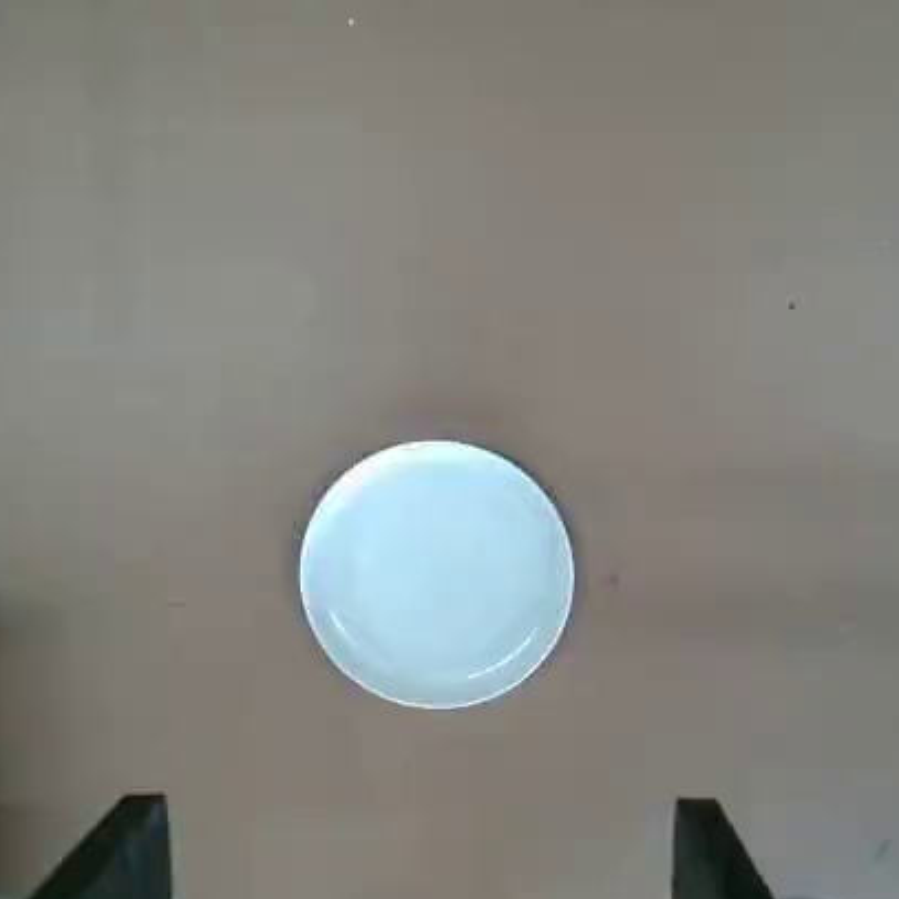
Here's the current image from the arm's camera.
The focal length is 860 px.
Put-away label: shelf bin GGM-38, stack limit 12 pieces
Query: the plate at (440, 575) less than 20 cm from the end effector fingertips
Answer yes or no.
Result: No
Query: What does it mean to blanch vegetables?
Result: Boil briefly, then cool in ice water
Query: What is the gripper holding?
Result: The gripper isn't holding or touching anything.
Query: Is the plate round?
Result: Yes, the plate is round.
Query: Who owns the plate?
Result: I can't tell from the photo who owns it.
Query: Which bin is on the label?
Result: Bin GGM-38
